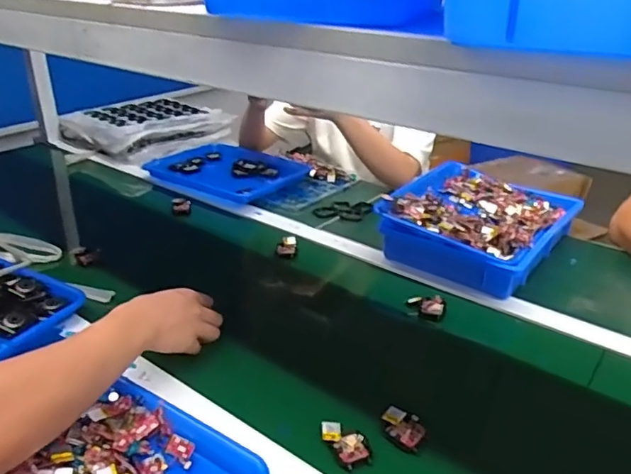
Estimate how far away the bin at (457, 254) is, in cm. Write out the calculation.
Endpoints: (376, 202), (548, 254)
Real size ≈ 32.3 cm
Apparent size = √((548 - 376)² + (254 - 202)²) = 180 px
Focal length ≈ 550 px
Distance from the camera = focal length × real size / apparent size = 550 × 32.3 / 180 = 98.7 cm
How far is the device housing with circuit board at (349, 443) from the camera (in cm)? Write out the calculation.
Endpoints: (323, 421), (355, 466)
Real size ≈ 5.8 cm
Apparent size = √((355 - 323)² + (466 - 421)²) = 55 px
Distance from the camera = focal length × real size / apparent size = 550 × 5.8 / 55 = 58.0 cm
